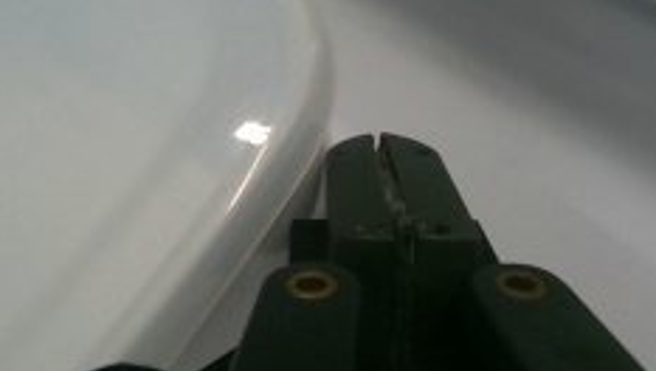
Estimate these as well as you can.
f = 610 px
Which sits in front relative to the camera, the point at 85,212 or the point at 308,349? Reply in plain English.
Comparing how far the point at 85,212 and the point at 308,349 are from the camera, the nearer is the point at 308,349.

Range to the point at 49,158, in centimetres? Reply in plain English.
From the viewpoint of this photo, the point at 49,158 is 15.3 centimeters away.

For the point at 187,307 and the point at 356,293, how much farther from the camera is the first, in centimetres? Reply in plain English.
The front-to-back separation from the point at 356,293 back to the point at 187,307 is 5.1 centimeters.

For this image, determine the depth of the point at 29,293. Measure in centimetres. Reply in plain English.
In this image, the depth of the point at 29,293 is roughly 12.9 centimeters.

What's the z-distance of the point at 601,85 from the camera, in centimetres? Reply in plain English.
Looking through the camera, the point at 601,85 is about 14.5 centimeters away.

